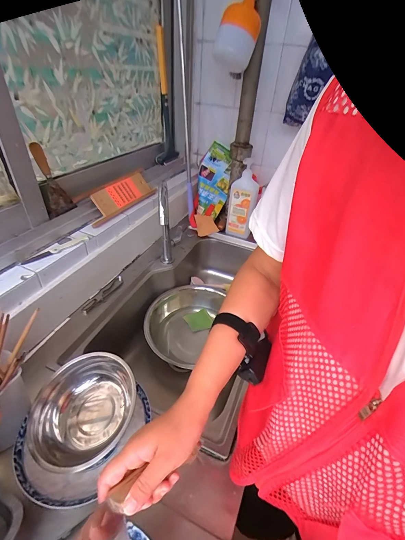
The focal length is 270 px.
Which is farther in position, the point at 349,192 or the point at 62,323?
the point at 62,323

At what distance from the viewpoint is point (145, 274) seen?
0.901 meters

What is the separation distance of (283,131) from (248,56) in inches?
15.09

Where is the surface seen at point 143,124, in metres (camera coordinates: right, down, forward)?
(-0.224, -0.551, 1.027)

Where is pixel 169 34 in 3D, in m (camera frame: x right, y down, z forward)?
(-0.121, -0.872, 1.005)

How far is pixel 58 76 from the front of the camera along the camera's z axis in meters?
0.676

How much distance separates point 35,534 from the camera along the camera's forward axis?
40.8 cm

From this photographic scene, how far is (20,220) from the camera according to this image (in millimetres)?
618

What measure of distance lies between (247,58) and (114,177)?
0.566 metres

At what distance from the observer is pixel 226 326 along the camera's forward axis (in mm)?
388

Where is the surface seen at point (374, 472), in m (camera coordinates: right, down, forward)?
(0.146, 0.172, 0.230)

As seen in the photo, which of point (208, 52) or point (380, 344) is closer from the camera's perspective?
point (380, 344)

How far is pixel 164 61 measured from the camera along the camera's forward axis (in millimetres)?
1027

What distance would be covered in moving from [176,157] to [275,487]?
3.890ft

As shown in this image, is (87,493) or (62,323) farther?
(62,323)

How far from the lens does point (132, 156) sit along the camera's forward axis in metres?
1.012

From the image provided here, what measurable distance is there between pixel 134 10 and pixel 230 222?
2.395 ft

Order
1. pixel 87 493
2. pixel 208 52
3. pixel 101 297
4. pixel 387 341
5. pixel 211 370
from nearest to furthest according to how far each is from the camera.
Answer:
pixel 387 341 → pixel 211 370 → pixel 87 493 → pixel 101 297 → pixel 208 52

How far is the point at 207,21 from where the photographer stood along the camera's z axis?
39.98 inches

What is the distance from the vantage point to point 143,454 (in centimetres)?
29.1

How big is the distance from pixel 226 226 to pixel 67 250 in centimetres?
62.8

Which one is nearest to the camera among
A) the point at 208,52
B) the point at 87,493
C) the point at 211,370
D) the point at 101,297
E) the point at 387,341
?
the point at 387,341

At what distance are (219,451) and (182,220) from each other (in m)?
0.910
